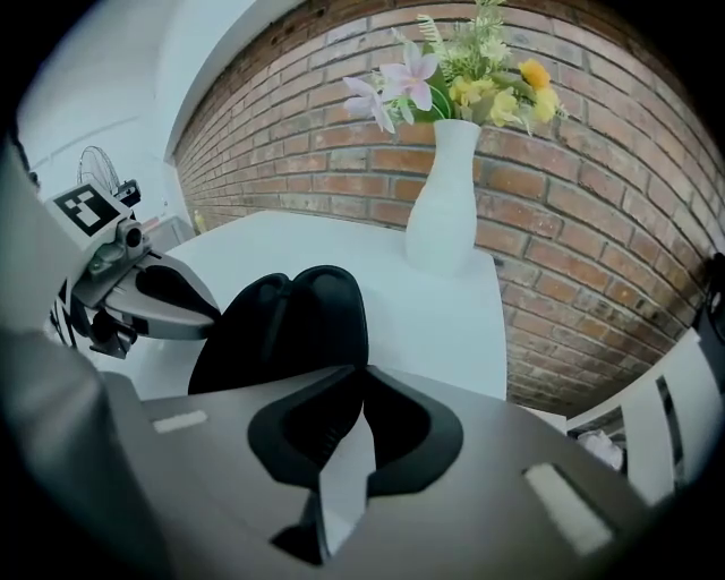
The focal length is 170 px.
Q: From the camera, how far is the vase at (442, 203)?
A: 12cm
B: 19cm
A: B
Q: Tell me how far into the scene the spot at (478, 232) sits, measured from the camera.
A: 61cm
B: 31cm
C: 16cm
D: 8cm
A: B
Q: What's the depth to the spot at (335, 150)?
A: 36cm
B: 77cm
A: A
